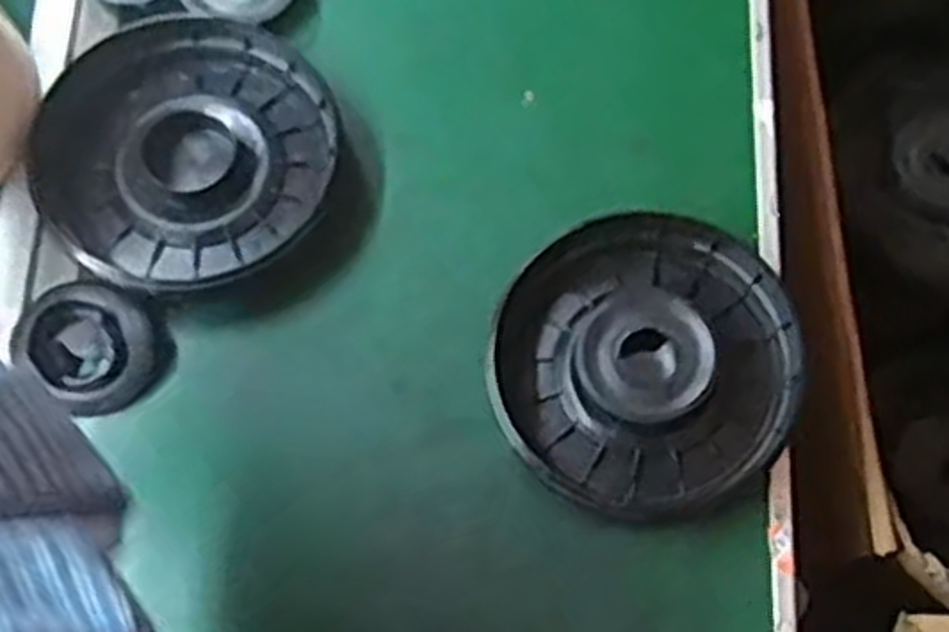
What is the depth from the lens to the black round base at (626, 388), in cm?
52.6
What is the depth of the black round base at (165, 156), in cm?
55.6
